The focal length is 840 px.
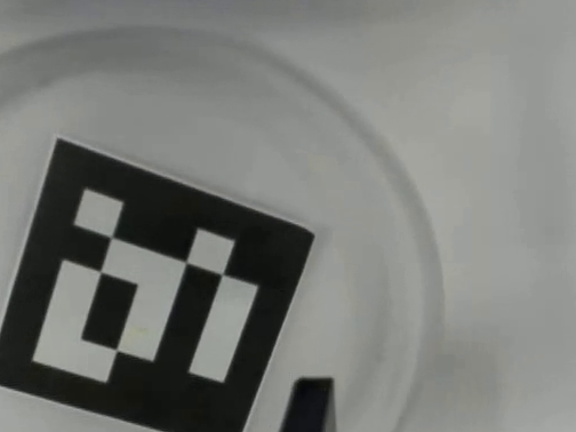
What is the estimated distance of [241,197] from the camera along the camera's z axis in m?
0.184

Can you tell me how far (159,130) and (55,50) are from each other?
0.081 ft

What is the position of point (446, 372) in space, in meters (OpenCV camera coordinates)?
(0.037, 0.036, 0.191)

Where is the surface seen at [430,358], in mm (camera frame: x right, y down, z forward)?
(33, 33, 190)

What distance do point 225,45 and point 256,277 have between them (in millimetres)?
49

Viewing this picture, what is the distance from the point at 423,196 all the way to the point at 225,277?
4.7 centimetres

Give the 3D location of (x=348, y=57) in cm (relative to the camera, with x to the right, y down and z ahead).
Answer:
(1.3, -3.3, 17.8)

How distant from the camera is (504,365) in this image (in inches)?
7.49

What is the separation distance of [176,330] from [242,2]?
7.1 centimetres

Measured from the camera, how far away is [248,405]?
0.193m

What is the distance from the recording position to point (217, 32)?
6.99 inches

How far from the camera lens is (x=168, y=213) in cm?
18.4

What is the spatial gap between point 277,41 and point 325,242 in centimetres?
4.3

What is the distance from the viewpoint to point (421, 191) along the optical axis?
0.183 m

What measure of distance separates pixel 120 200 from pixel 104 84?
24 millimetres

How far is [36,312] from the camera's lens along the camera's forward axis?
0.189m

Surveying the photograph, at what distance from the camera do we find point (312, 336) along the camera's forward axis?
189 mm

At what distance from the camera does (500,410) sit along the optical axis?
7.58 inches
